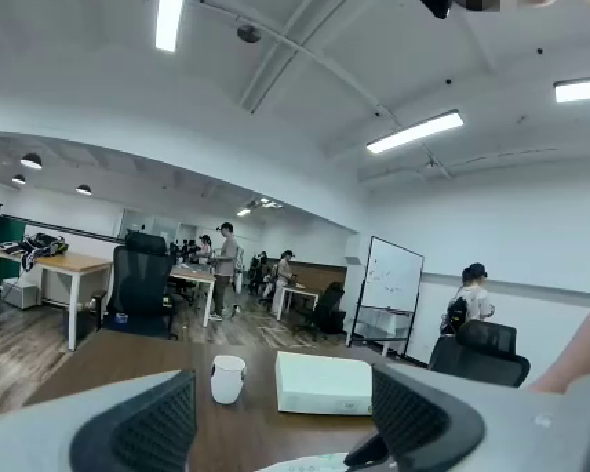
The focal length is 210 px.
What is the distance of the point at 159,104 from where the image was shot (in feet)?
8.142

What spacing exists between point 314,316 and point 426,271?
6.839ft

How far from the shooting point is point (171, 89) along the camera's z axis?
8.398 feet

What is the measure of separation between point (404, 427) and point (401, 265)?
125.06 inches

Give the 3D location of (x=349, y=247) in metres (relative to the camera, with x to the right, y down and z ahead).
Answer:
(1.156, 0.233, 4.353)

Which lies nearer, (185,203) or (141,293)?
(141,293)

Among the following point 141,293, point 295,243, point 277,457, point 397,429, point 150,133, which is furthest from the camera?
point 295,243

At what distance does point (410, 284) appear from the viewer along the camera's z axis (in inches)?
114.77

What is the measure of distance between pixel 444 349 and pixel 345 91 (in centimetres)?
302.7

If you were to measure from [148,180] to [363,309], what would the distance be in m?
5.516

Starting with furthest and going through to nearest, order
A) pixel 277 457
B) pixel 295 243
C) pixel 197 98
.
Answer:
pixel 295 243
pixel 197 98
pixel 277 457

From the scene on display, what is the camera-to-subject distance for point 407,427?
2.24 inches

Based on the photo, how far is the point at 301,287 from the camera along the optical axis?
4653 millimetres

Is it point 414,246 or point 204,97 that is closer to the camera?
point 204,97

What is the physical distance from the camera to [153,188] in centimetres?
448.0

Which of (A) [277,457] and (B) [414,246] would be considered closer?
(A) [277,457]

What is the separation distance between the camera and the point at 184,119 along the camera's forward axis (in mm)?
2670

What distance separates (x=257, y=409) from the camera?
14.35 inches

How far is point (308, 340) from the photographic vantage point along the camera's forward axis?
311.7cm

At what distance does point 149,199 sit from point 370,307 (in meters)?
5.219

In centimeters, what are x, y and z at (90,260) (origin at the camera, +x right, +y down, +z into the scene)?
(-214.6, 16.9, 161.6)

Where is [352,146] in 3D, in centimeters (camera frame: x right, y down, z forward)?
(95.4, -150.5, 339.5)

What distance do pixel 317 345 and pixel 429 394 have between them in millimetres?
3318
